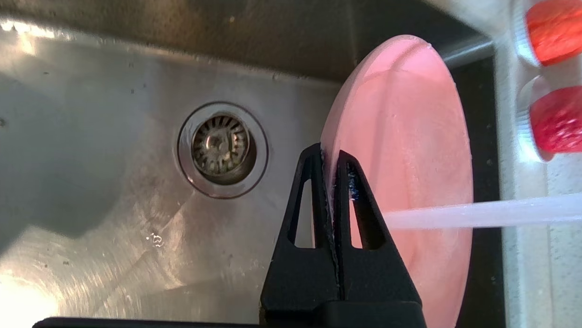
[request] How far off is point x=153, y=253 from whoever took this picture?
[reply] 0.308 m from the camera.
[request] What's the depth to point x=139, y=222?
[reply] Estimated at 0.301 m.
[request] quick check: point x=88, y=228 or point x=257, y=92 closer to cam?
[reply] Point x=88, y=228 is the nearer one.
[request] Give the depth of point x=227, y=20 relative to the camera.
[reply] Its depth is about 0.276 m.
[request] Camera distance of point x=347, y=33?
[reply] The depth is 0.312 m.
